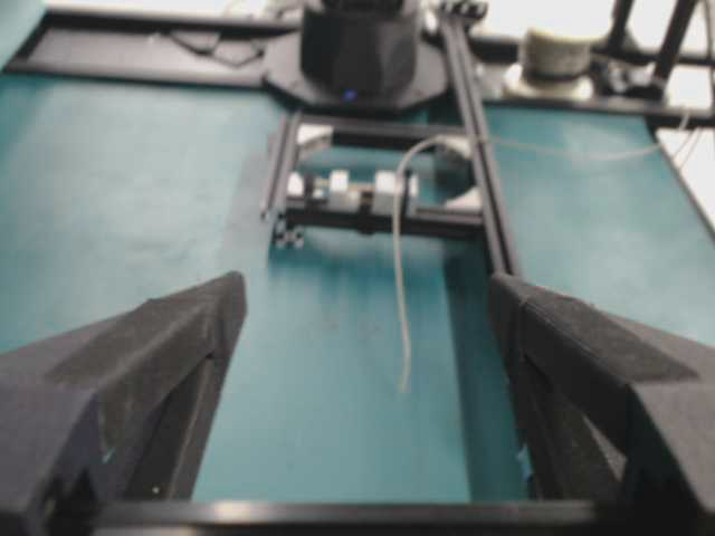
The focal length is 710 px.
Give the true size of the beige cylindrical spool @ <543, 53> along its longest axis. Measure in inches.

~3.0 inches

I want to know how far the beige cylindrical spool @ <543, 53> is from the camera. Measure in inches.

~30.2 inches

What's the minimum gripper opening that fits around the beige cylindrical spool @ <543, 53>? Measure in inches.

~1.9 inches

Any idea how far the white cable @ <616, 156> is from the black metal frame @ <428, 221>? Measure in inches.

~10.6 inches

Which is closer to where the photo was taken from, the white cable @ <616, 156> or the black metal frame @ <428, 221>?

the black metal frame

